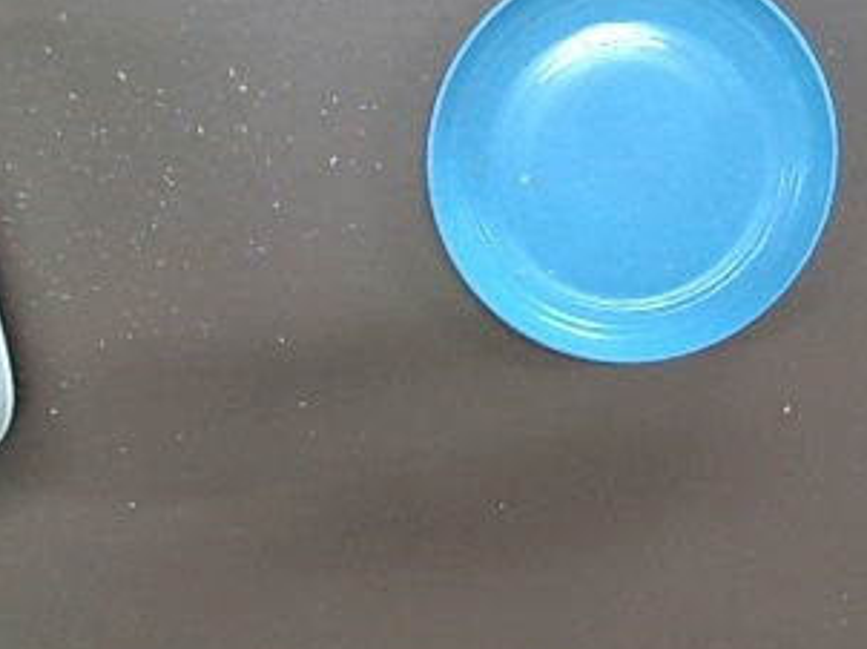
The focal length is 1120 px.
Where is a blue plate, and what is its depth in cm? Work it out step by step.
Location: (635, 122)
Endpoints: (429, 156), (836, 156)
Apparent size = 836 - 429 = 407 px
Real size ≈ 19.7 cm
Depth = focal length · real size / apparent size = 1120 · 19.7 / 407 = 54.2 cm
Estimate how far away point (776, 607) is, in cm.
61.4
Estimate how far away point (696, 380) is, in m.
0.585
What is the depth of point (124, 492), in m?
0.593
